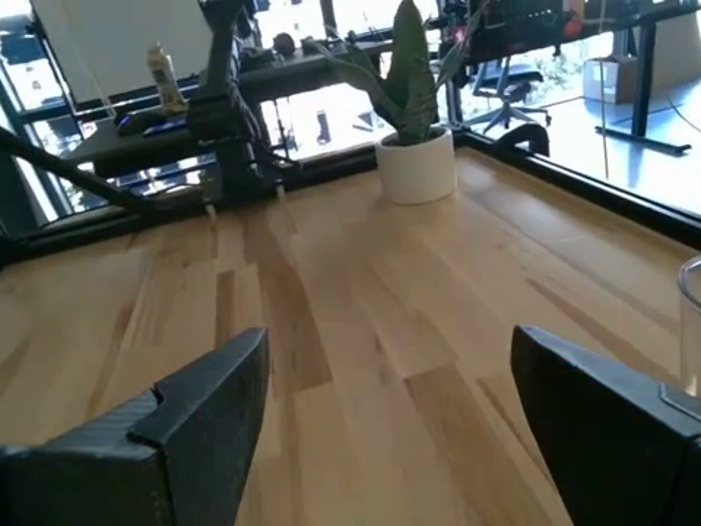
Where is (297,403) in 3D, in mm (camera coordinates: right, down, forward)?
(-37, 97, 325)

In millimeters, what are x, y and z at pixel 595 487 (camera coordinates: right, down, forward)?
(40, 37, 77)

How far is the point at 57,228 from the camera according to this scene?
28.95 inches

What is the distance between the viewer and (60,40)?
120.33 inches

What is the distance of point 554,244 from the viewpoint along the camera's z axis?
44.5 centimetres

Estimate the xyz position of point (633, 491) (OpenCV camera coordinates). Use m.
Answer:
(0.041, 0.033, 0.068)

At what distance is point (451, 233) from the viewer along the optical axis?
508 mm

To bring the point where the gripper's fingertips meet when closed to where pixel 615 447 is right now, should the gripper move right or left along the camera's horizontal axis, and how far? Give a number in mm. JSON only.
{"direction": "right", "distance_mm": 30}

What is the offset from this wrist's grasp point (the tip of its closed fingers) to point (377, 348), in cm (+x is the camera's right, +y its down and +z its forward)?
(1.0, 4.6, 25.2)

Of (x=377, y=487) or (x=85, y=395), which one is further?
(x=85, y=395)

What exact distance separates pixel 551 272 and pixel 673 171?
2919 mm

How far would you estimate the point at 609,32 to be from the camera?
8.441ft

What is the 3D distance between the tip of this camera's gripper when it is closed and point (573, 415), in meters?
0.040

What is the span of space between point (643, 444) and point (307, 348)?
324 millimetres

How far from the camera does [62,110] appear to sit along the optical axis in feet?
11.136

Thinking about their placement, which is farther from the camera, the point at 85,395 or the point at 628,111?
the point at 628,111

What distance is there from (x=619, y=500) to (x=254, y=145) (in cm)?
72.2

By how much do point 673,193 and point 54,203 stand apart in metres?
3.548

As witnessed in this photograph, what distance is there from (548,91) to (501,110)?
767 mm

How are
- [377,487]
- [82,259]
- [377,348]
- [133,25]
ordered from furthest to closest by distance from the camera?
[133,25] > [82,259] > [377,348] > [377,487]

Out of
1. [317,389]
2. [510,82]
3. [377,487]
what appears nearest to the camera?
[377,487]

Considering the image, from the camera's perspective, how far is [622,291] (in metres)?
0.365

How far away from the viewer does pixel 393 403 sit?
0.308 meters

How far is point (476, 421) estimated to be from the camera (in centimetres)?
28.2

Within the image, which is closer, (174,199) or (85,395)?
(85,395)

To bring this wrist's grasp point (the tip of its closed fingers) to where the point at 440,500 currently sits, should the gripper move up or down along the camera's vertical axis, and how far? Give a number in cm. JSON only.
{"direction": "down", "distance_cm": 10.3}

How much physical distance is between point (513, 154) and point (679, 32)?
429.7 centimetres
